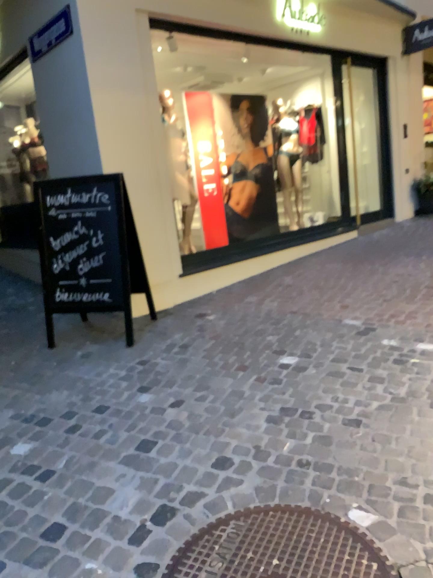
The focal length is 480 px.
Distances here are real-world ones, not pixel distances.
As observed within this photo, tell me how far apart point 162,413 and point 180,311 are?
1.78 meters

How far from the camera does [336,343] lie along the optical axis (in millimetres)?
3143

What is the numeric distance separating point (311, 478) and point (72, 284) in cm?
234

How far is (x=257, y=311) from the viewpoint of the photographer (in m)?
3.96

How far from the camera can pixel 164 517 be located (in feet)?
5.90

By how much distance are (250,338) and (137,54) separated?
2545 mm

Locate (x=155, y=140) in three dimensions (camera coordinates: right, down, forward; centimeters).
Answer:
(-52, -124, 419)

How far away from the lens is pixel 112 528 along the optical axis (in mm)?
1774

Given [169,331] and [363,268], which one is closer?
[169,331]

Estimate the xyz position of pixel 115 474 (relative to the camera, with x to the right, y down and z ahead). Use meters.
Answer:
(-0.43, 0.82, 2.07)

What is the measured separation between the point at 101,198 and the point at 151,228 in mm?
832

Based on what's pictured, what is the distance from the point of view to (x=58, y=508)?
1.90 meters

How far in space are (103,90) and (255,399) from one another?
9.10 ft

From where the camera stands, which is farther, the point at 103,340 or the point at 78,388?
the point at 103,340

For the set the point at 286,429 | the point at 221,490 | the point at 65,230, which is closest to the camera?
the point at 221,490

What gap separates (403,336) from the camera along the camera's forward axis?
3.11 metres

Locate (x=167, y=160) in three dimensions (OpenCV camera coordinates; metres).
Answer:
(-0.44, -1.11, 4.39)

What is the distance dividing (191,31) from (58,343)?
300 centimetres

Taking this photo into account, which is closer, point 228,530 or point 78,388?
point 228,530

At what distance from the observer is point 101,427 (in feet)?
7.99

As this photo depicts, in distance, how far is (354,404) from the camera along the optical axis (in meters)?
2.39

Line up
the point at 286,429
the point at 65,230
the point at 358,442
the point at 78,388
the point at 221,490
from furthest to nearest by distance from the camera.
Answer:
1. the point at 65,230
2. the point at 78,388
3. the point at 286,429
4. the point at 358,442
5. the point at 221,490

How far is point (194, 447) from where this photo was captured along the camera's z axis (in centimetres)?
219
